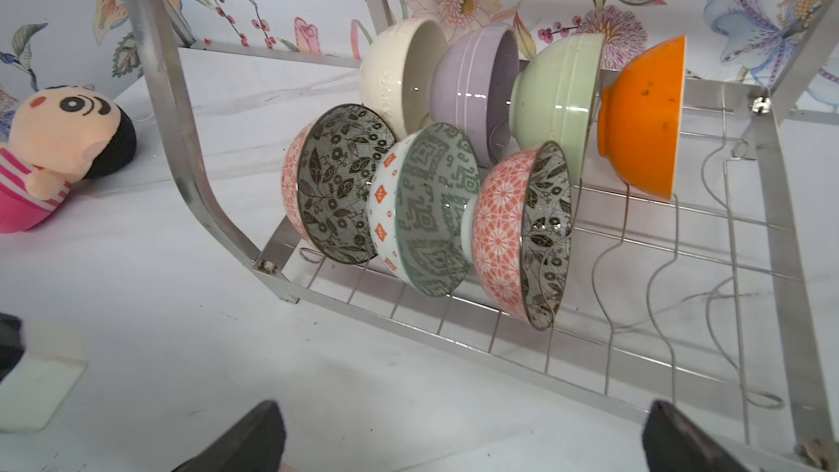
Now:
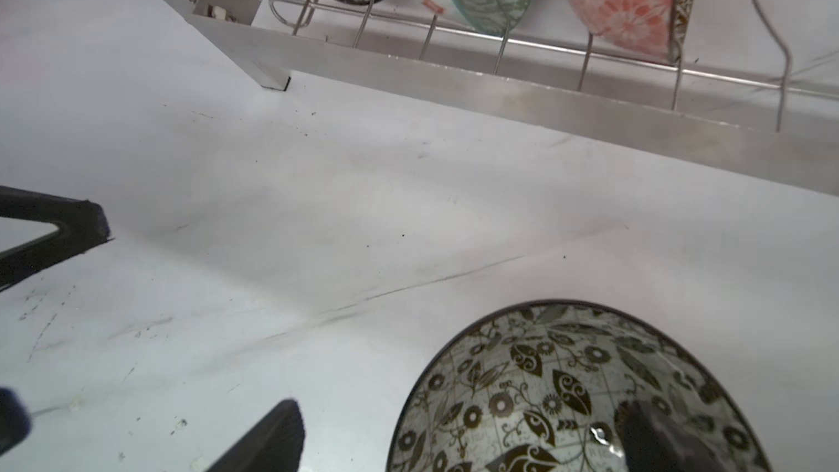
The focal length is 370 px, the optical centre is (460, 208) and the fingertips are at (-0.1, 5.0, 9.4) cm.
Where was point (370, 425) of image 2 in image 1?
out of view
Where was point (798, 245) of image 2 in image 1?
[636, 458]
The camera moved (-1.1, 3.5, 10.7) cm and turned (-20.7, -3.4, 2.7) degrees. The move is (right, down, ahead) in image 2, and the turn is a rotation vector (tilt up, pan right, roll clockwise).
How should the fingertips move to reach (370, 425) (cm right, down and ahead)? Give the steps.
In image 1: out of view, so can't triangulate
Depth: about 18.3 cm
Right of the camera: about -4.4 cm
Down from the camera: about 10.1 cm
Offset = (right, down, depth) - fingertips = (-4.4, 10.1, 18.3) - (-0.1, 5.0, 9.4) = (-4.3, 5.1, 8.9) cm
Would closing now pinch that exact spot? no
